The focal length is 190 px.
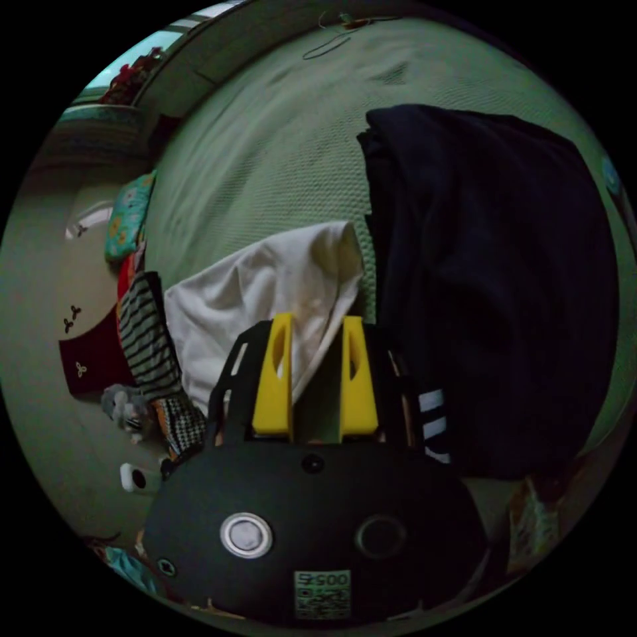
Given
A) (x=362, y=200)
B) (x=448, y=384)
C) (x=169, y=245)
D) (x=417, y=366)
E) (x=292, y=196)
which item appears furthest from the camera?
(x=169, y=245)

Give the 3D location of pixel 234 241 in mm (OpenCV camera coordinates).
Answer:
(-173, -161, 326)

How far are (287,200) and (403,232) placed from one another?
0.204 meters

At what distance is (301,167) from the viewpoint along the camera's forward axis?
0.760 ft

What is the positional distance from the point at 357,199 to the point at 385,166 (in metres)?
0.075

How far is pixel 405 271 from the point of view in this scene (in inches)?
5.08

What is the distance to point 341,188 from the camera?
0.207m

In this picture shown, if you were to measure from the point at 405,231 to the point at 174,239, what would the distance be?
681 millimetres

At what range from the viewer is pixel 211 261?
0.375 meters

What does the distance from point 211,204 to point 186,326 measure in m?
0.344

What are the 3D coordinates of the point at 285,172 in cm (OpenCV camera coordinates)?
(-5.9, -24.8, 24.6)

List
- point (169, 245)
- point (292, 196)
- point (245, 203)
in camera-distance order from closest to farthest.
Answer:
1. point (292, 196)
2. point (245, 203)
3. point (169, 245)

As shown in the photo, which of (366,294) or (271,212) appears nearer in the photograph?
(366,294)

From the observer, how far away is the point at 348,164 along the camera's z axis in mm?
200

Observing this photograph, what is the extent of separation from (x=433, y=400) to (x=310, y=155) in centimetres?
35.5

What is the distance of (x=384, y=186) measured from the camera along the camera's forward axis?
139mm

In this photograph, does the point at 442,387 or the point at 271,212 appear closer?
the point at 442,387

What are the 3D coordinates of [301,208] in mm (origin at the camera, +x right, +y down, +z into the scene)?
(-28, -163, 235)

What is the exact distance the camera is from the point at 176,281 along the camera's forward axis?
47.2 centimetres

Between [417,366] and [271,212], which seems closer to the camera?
[417,366]

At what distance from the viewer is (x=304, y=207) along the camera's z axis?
0.232 meters

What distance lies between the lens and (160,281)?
1.848ft

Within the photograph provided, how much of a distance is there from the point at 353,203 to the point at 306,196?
0.074 m
